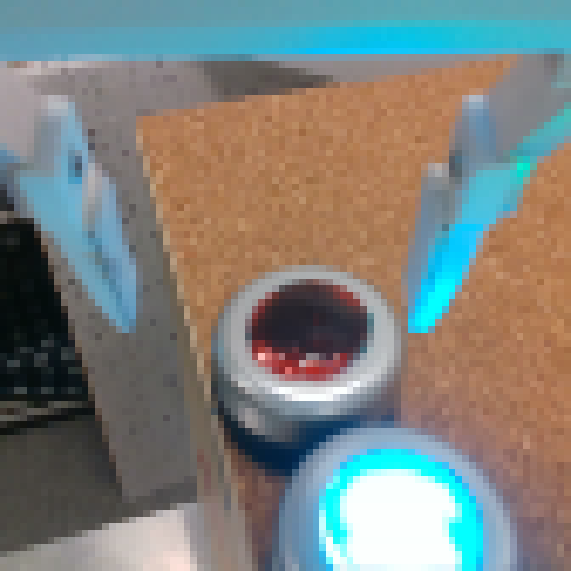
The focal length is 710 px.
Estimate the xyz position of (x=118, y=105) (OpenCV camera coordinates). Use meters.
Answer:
(-0.239, -0.249, 0.988)

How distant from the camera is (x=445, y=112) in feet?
1.307

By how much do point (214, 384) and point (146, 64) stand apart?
813mm

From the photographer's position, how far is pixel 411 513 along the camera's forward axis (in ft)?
0.619

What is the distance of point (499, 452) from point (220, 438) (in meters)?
0.098

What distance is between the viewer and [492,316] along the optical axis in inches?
11.61

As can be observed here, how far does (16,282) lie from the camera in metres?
1.545

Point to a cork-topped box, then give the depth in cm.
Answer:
[322, 173], 36.2 cm

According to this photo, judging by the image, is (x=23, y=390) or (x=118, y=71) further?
(x=23, y=390)

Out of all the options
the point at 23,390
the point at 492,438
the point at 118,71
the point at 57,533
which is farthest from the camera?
the point at 23,390

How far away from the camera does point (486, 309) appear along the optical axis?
0.298 metres

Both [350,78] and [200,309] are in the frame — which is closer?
[200,309]

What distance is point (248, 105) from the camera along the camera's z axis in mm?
406

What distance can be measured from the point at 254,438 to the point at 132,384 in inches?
44.59

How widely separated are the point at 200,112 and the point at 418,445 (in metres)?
0.254

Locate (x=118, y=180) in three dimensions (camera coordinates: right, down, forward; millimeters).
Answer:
(-256, -157, 1056)

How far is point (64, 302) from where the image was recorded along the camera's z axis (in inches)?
45.19

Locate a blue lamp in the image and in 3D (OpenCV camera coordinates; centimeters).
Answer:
(404, 506), at (3.0, 5.8, 19.0)

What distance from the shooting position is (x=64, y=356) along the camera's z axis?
5.587ft

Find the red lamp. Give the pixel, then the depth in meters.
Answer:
(302,336), 0.234 meters
